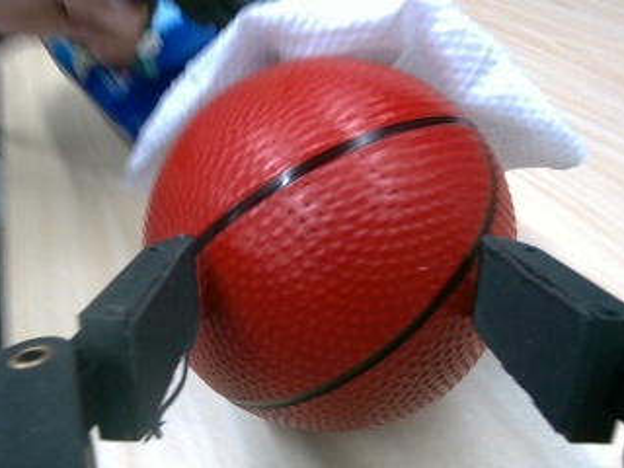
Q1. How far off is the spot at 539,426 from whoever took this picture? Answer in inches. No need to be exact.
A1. That's 7 in.

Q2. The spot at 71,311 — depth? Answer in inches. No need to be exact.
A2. Its depth is about 9 in.

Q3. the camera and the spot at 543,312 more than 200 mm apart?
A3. no

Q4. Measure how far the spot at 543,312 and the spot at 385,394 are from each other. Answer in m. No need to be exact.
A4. Somewhere around 0.04 m.

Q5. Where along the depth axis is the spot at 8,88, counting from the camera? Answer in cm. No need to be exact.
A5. 41 cm, roughly.

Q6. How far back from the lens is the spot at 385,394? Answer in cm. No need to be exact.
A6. Its depth is about 10 cm.

